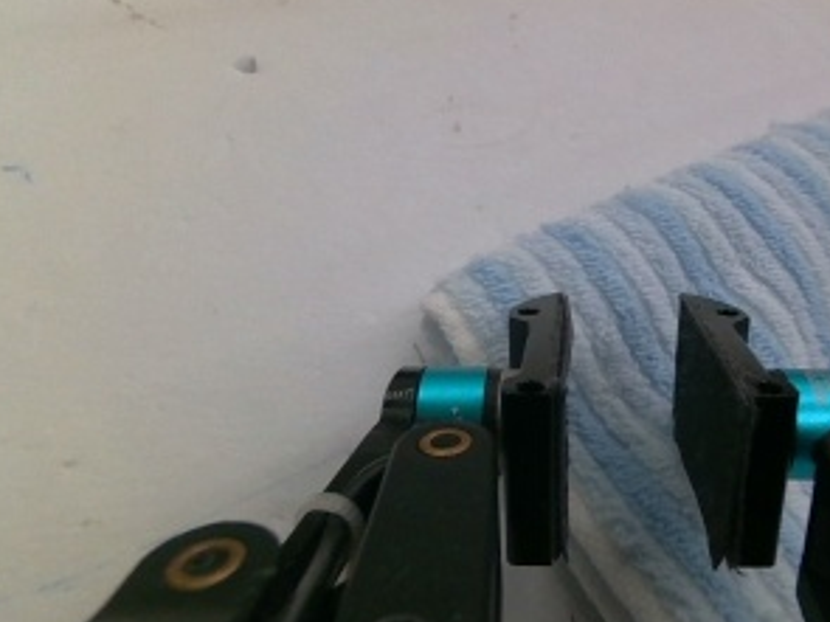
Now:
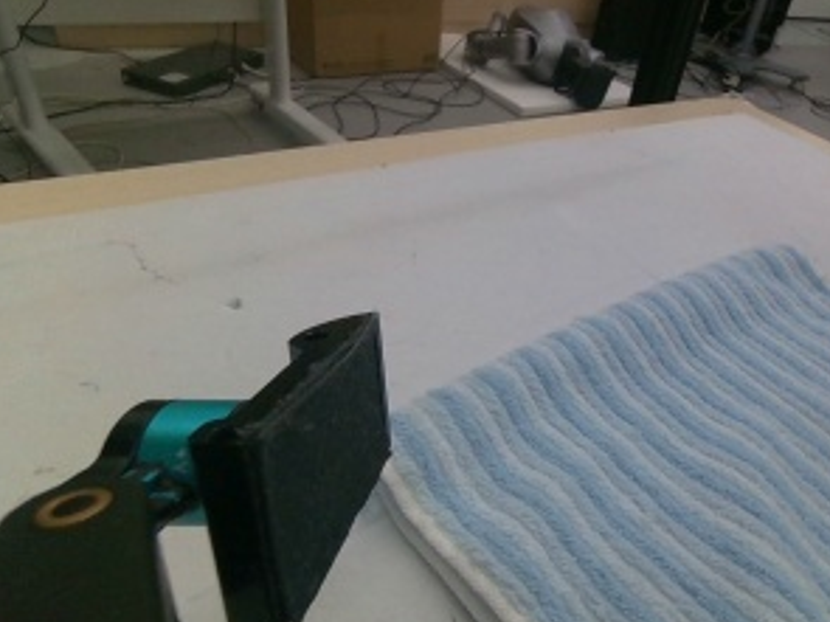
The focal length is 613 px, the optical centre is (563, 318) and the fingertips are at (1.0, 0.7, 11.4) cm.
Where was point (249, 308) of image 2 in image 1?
[267, 73]
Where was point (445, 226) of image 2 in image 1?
out of view
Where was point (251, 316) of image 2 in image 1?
[271, 86]
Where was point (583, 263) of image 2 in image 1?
[758, 49]
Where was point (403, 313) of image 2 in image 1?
[496, 101]
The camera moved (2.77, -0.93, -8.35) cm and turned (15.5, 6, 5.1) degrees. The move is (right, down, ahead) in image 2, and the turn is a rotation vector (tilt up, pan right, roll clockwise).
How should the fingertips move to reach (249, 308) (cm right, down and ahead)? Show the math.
Match in image 1: (267, 73)
Lens distortion: small
Without the rotation = (267, 73) rotated by (-15.5, -6, -5.1) degrees = (192, 271)
Disparity in x = 192 − 249 = -57 px
Pixels from centre = 192 − 563 = -371 px
Depth = (focal length × move right − pixels from centre × move ahead) / disparity = (613 × 2.77 − (-371) × (-8.35)) / (-57) = (1698.01 − 3097.85) / (-57) = -1399.84 / (-57) = 24.6 cm
Right of the camera = (x − centre x) × depth / focal length = (249 − 563) × 24.6 / 613 = -12.6 cm
Down from the camera = (y − centre y) × depth / focal length = (308 − 318) × 24.6 / 613 = -0.4 cm
Offset = (right, down, depth) − fingertips = (-12.6, -0.4, 24.6) − (1.0, 0.7, 11.4) = (-13.6, -1.1, 13.2) cm
Between the fingers? no
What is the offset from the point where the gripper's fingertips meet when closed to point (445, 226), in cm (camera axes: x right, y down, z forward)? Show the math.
Match in image 1: out of view, so can't triangulate
Depth ≈ 32.8 cm
Right of the camera = (x − centre x) × depth / focal length = (445 − 563) × 32.8 / 613 = -6.3 cm
Down from the camera = (y − centre y) × depth / focal length = (226 − 318) × 32.8 / 613 = -4.9 cm
Offset = (right, down, depth) − fingertips = (-6.3, -4.9, 32.8) − (1.0, 0.7, 11.4) = (-7.3, -5.6, 21.4) cm
Between the fingers? no
